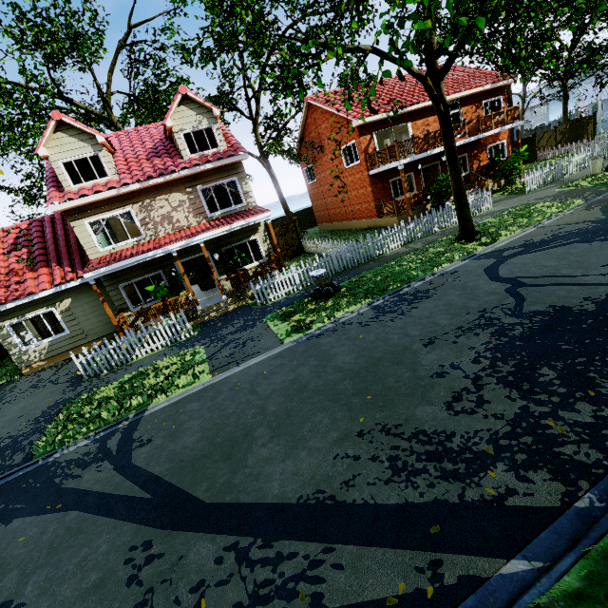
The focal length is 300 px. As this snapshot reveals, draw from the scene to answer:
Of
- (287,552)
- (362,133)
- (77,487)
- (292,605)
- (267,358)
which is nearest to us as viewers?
(292,605)

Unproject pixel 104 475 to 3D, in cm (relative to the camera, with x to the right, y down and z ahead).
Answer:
(-397, 342, 607)

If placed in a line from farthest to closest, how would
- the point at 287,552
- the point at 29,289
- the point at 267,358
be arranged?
the point at 29,289, the point at 267,358, the point at 287,552

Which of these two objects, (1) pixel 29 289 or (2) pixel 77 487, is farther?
(1) pixel 29 289

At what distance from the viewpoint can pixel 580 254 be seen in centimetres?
859

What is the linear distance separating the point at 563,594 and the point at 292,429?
12.7ft

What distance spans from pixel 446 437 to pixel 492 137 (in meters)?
26.1

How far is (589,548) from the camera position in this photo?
2842mm

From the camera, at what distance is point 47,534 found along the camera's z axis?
16.8ft

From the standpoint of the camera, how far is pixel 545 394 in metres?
4.63

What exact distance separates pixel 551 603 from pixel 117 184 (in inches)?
646

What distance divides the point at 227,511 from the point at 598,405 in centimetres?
546

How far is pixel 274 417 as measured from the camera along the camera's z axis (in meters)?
6.11

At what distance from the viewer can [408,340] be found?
720 centimetres

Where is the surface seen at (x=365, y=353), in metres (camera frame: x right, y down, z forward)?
(1.46, 1.19, 7.25)

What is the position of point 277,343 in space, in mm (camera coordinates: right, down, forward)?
(-803, 1212, 9344)

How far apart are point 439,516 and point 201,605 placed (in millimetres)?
2889

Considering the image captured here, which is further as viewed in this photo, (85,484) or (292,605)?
(85,484)

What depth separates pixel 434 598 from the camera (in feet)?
9.56

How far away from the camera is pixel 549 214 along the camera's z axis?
1296 centimetres

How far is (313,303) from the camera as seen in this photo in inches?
448

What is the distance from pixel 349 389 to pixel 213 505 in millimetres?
3070
